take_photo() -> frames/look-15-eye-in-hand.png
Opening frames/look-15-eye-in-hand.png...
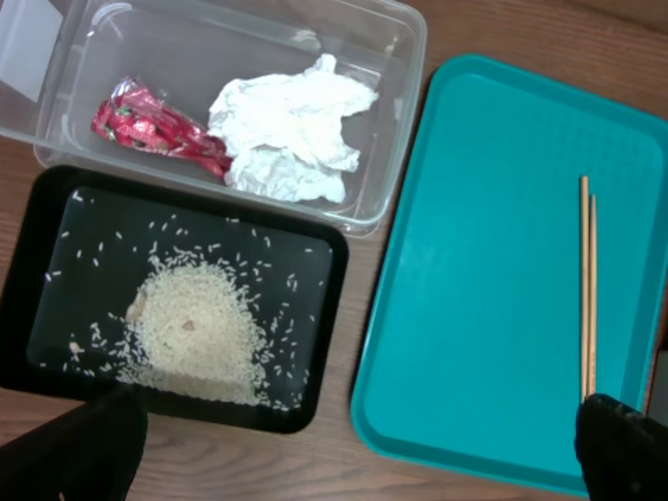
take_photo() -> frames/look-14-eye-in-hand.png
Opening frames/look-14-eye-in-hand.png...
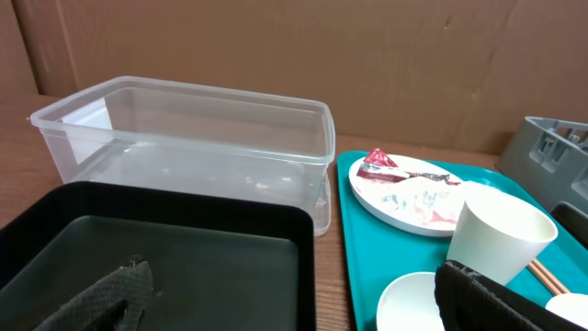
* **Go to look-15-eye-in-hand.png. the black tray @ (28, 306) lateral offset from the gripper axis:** left 29 centimetres
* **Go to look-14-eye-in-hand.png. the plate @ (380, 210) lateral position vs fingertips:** right 11 centimetres
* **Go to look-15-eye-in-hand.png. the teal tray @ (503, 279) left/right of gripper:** right
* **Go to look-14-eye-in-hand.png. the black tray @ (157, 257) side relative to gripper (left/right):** left
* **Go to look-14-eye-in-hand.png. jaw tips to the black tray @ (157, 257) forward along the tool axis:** 15 centimetres
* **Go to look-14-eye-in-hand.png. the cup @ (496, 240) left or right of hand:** right
